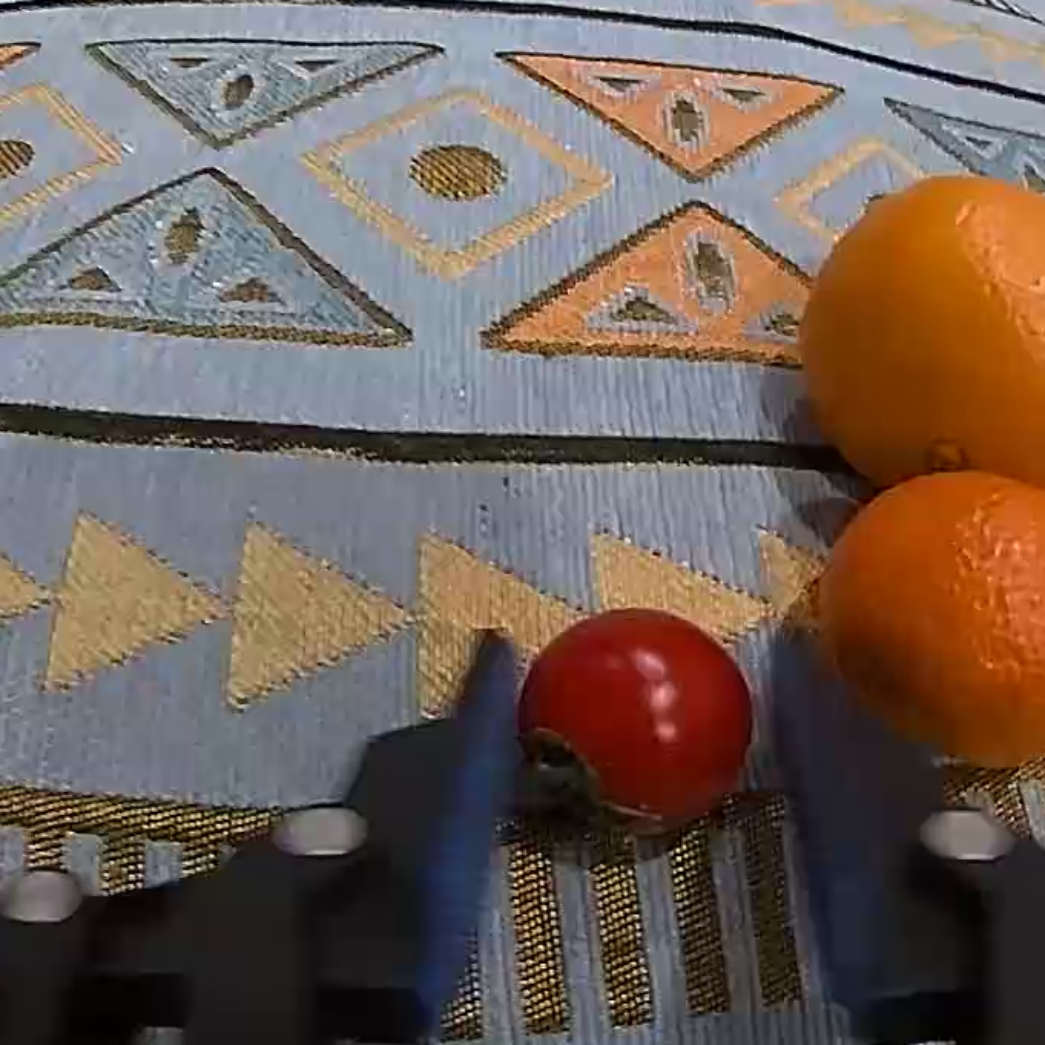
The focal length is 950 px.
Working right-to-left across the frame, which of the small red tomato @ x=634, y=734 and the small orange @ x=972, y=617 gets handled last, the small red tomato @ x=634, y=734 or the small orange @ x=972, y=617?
the small red tomato
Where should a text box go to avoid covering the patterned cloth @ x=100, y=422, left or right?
right
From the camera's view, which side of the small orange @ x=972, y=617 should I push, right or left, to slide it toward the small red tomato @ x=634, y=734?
right
